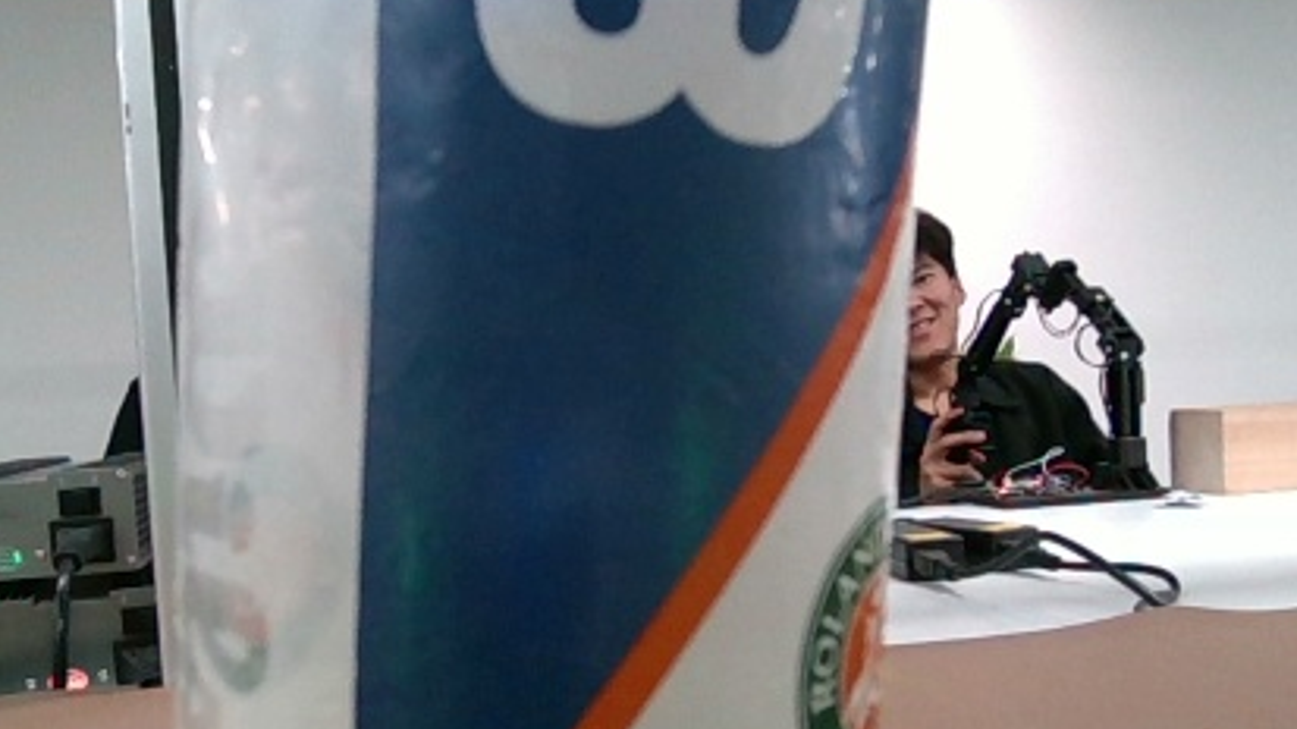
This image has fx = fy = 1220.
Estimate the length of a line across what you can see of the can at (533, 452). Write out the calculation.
Real span ≈ 6.1 cm
Endpoints: (181, 440), (890, 465)
Span in pixels = √((890 - 181)² + (465 - 440)²) = 709 px
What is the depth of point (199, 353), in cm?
10.2
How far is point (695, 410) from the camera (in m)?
0.096
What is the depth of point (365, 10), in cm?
9.1
